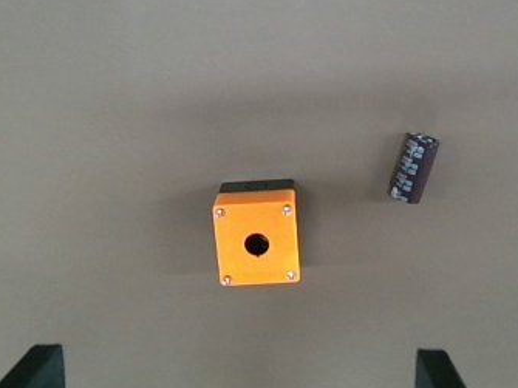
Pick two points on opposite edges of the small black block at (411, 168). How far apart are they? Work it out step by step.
Actual size ~ 6.7 cm
Opposite edges: (401, 201), (424, 132)
Size in the image = sqrt((424 - 401)**2 + (201 - 132)**2) = 73 px
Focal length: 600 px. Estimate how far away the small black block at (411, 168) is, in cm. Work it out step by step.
Distance from the camera = focal length * actual size / size in the image = 600 * 6.7 / 73 = 55.1 cm
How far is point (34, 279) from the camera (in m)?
0.611
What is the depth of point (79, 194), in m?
0.584
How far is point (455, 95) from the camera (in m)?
0.556
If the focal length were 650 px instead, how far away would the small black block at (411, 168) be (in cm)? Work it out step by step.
Distance from the camera = focal length * actual size / size in the image = 650 * 6.7 / 73 = 59.7 cm
